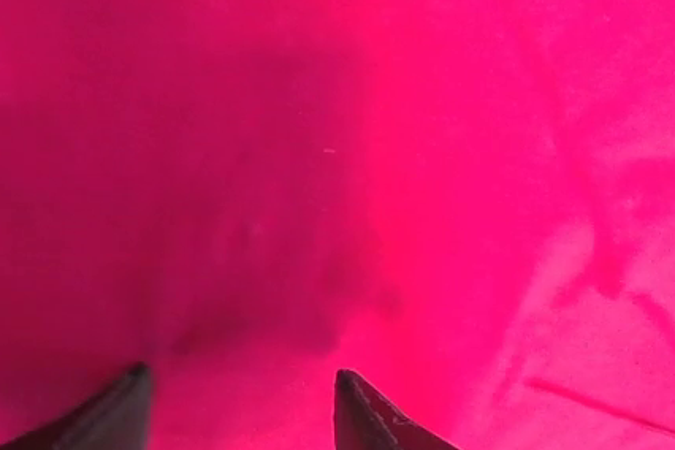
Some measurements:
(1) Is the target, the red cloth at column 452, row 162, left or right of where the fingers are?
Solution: Right
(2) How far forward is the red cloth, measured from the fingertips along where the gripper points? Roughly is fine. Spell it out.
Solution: Five centimetres
